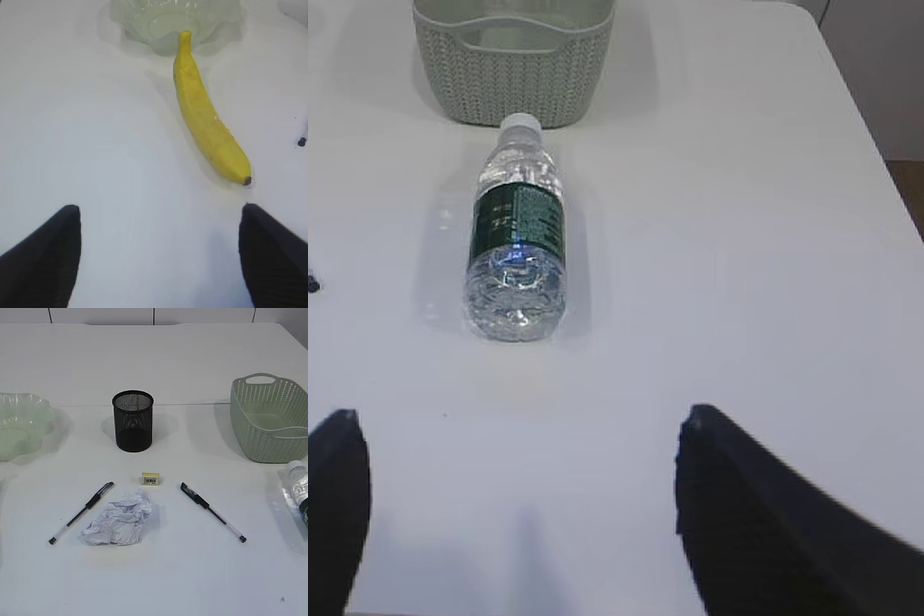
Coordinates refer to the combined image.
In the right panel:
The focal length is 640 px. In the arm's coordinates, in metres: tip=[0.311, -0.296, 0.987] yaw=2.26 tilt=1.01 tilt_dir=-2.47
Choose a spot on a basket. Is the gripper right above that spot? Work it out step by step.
Basket: at (513, 65)
Where the gripper would land: (501, 603)
Gap right in the picture ~ 0.008 m
Gap up in the picture ~ 0.351 m
Picture right, in the arm's axes = (cos(yaw), sin(yaw)) = (cos(2.26), sin(2.26)) = (-0.636, 0.772)
Picture up, in the arm's axes = (-sin(yaw), cos(yaw)) = (-0.772, -0.636)
Move = gap right * picture right + gap up * picture up = 0.008 * (-0.636, 0.772) + 0.351 * (-0.772, -0.636) = (-0.276, -0.217) m
New position = tip + move = (0.311, -0.296) + (-0.276, -0.217) = (0.035, -0.513) m
Length of the move = sqrt((-0.276)**2 + (-0.217)**2) = 0.351 m
Lined up (within 0.02 m)? 0.351 >= 0.02, so no
